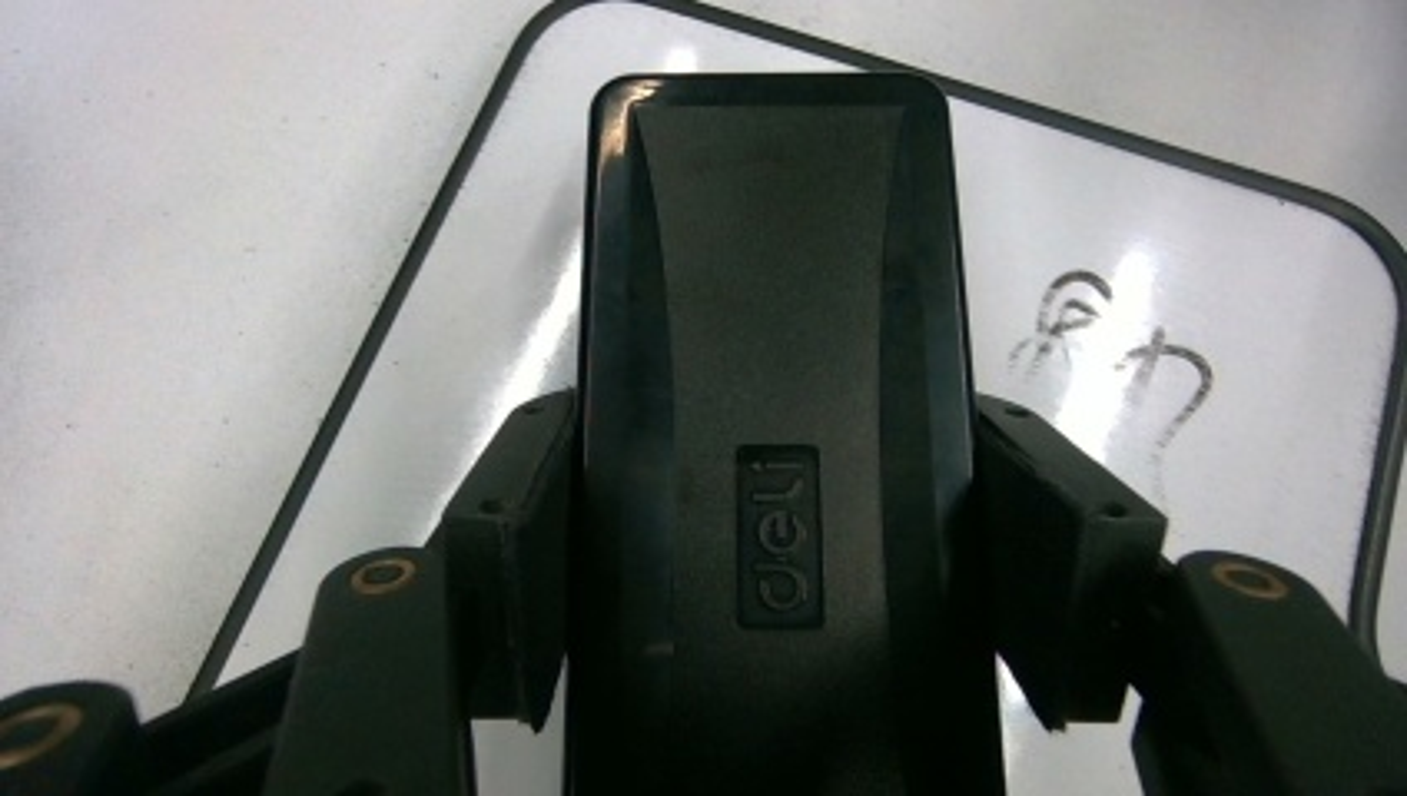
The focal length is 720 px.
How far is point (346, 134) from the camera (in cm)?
13.8
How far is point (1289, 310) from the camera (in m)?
0.12
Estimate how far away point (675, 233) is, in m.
0.08
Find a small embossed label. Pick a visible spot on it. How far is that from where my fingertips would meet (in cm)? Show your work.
Where the fingertips would meet: pixel (765, 446), depth ≈ 11.4 cm
Small embossed label: pixel (778, 469), depth ≈ 7.8 cm
Ahead = object depth - fingertip depth = 7.8 - 11.4 = -3.6 cm
Right of the fingertips ≈ -0.2 cm
Down from the fingertips ≈ 0.0 cm
Straight-line distance = √(ahead² + right² + down²) = √((-3.6)² + (-0.2)² + 0.0²) = 3.6 cm
